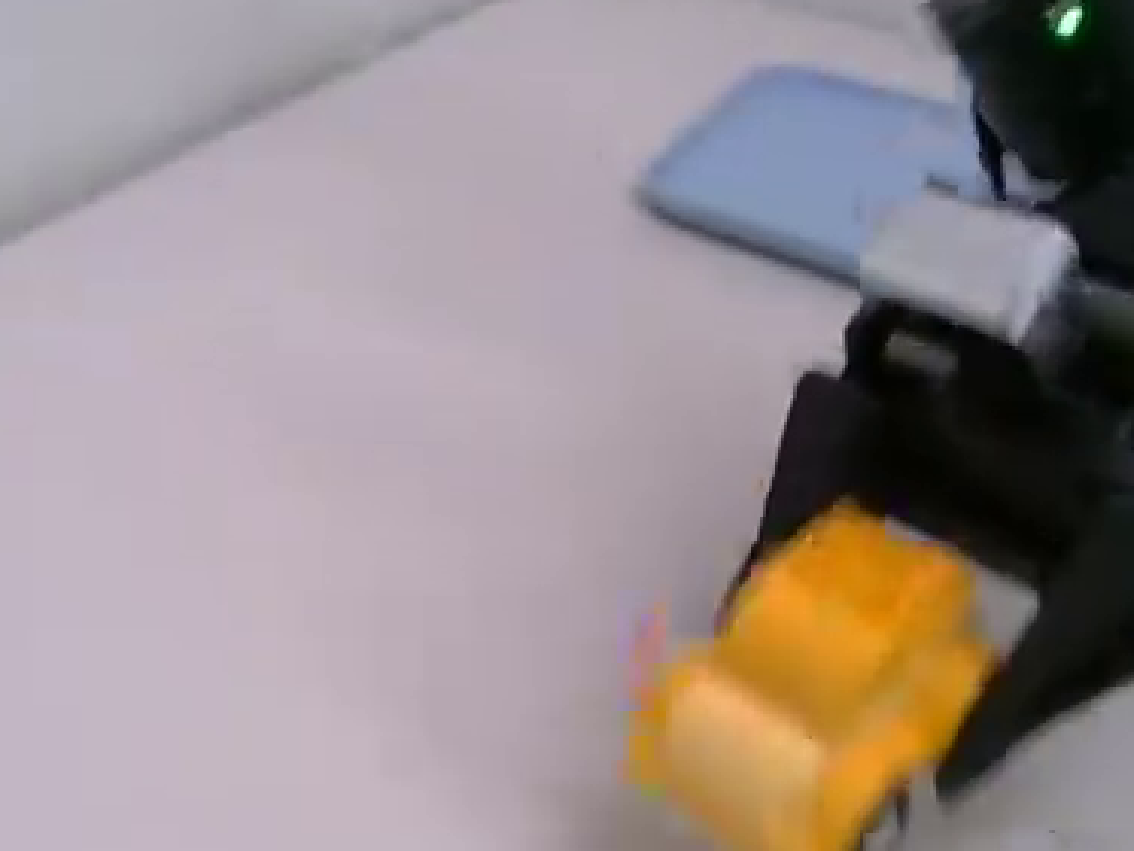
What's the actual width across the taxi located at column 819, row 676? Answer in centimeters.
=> Approximately 5.8 cm.
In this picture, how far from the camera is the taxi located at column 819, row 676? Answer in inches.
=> Approximately 10.0 in.
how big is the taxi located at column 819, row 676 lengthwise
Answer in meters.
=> Approximately 0.084 m.
